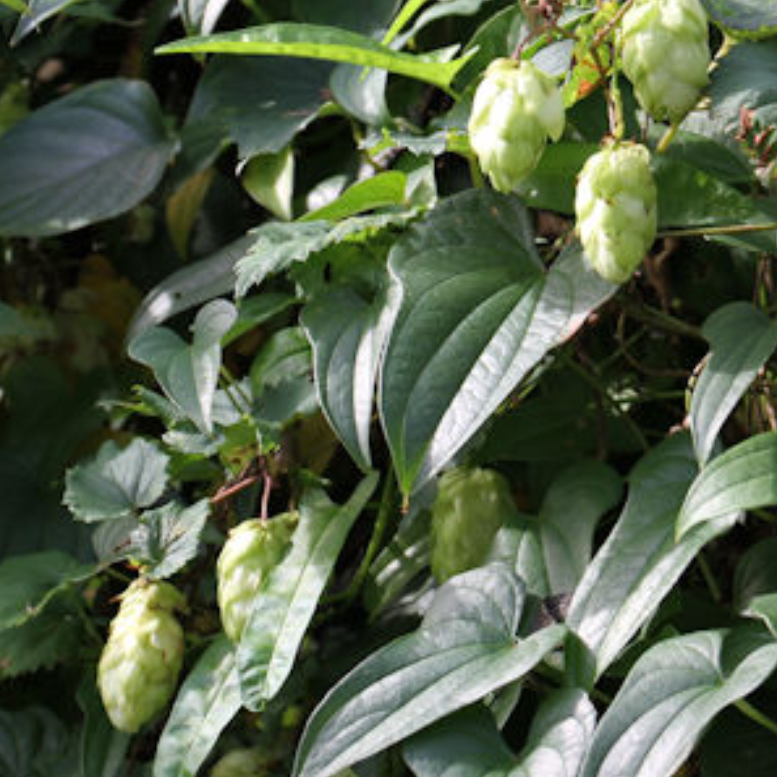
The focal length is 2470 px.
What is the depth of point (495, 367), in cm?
54.6
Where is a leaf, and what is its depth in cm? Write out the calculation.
Pixel: (323, 51)
Edges: (158, 48), (464, 64)
Apparent size = sqrt((464 - 158)**2 + (64 - 48)**2) = 306 px
True size ~ 7.2 cm
Distance from the camera = focal length * true size / apparent size = 2470 * 7.2 / 306 = 58.1 cm
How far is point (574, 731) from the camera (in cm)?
53.3
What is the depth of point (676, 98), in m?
0.525
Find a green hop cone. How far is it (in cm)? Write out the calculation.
Pixel: (142, 655)
Edges: (124, 731), (158, 584)
Apparent size = sqrt((158 - 124)**2 + (731 - 584)**2) = 151 px
True size ~ 3.6 cm
Distance from the camera = focal length * true size / apparent size = 2470 * 3.6 / 151 = 58.9 cm
